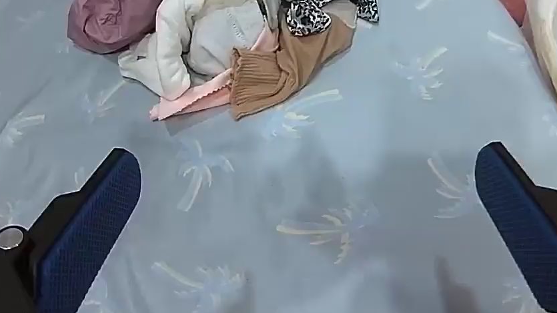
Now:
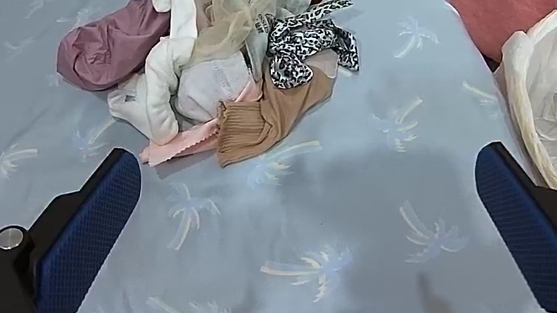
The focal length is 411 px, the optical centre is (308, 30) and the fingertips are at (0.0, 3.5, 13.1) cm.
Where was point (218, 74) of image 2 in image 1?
[231, 21]
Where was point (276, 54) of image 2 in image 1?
[292, 2]
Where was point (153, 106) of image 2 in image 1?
[164, 57]
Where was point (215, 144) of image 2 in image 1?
[229, 97]
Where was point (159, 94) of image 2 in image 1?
[170, 45]
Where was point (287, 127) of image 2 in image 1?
[305, 76]
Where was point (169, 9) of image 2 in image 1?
out of view
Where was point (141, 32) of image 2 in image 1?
out of view
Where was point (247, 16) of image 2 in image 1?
out of view
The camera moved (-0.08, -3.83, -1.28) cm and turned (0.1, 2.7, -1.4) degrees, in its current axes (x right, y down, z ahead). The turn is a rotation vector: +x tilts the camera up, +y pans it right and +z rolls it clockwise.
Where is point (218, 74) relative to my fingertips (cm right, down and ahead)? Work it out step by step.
Same point in image 1: (231, 21)
Lens distortion: small
Without the rotation = (231, 21) rotated by (-0.1, -2.7, 1.4) degrees = (211, 19)
Disparity in y = 19 − 74 = -55 px
Pixels from centre = 19 − 30 = -11 px
Depth = (focal length × move down − pixels from centre × move ahead) / disparity = (411 × (-3.83) − (-11) × (-1.28)) / (-55) = (-1574.13 − 14.08) / (-55) = -1588.21 / (-55) = 28.9 cm
Right of the camera = (x − centre x) × depth / focal length = (218 − 308) × 28.9 / 411 = -6.3 cm
Down from the camera = (y − centre y) × depth / focal length = (74 − 30) × 28.9 / 411 = 3.1 cm
Offset = (right, down, depth) − fingertips = (-6.3, 3.1, 28.9) − (0.0, 3.5, 13.1) = (-6.3, -0.4, 15.8) cm
Between the fingers? no
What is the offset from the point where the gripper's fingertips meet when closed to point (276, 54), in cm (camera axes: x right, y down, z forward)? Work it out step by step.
Same point in image 1: (292, 2)
Lens distortion: small
Without the rotation = (292, 2) rotated by (-0.1, -2.7, 1.4) degrees = (273, 2)
Disparity in y = 2 − 54 = -52 px
Pixels from centre = 2 − 30 = -28 px
Depth = (focal length × move down − pixels from centre × move ahead) / disparity = (411 × (-3.83) − (-28) × (-1.28)) / (-52) = (-1574.13 − 35.84) / (-52) = -1609.97 / (-52) = 31.0 cm
Right of the camera = (x − centre x) × depth / focal length = (276 − 308) × 31.0 / 411 = -2.4 cm
Down from the camera = (y − centre y) × depth / focal length = (54 − 30) × 31.0 / 411 = 1.8 cm
Offset = (right, down, depth) − fingertips = (-2.4, 1.8, 31.0) − (0.0, 3.5, 13.1) = (-2.4, -1.7, 17.9) cm
Between the fingers? no
